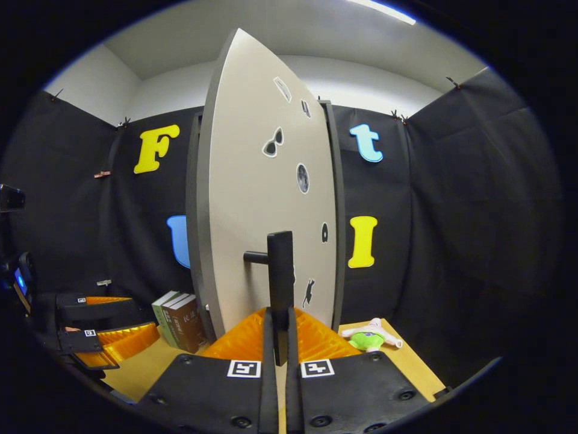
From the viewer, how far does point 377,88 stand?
1.09 metres

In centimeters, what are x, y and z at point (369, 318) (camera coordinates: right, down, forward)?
(52.5, 72.6, 99.4)

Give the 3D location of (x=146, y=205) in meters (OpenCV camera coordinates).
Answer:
(-0.784, -0.076, 0.847)

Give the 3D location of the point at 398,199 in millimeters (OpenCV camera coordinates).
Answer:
(649, -122, 1000)

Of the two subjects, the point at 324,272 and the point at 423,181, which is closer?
the point at 324,272

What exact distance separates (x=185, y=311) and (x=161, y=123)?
1.17 metres

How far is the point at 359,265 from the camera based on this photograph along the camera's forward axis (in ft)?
3.21

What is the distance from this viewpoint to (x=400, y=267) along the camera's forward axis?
3.308 ft

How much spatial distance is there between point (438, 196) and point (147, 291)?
1760 millimetres

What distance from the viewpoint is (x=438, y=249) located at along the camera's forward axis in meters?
0.79

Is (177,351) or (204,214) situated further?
(177,351)

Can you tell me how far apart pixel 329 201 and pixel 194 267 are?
37.9 centimetres

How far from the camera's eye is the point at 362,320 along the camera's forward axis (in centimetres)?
98.9

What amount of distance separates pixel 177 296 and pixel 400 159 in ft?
4.73

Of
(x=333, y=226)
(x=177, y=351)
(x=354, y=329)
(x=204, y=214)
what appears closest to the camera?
(x=204, y=214)

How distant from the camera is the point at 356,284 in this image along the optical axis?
976mm

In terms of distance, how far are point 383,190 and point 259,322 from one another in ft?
3.52

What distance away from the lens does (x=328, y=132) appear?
0.44 m

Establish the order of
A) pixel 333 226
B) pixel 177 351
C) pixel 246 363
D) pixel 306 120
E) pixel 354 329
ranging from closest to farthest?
pixel 246 363 < pixel 306 120 < pixel 333 226 < pixel 177 351 < pixel 354 329

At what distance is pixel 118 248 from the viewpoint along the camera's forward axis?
0.79 metres

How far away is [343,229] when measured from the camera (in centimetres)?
43.1

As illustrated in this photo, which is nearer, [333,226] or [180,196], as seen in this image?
[333,226]

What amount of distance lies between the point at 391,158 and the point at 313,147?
92.1 cm
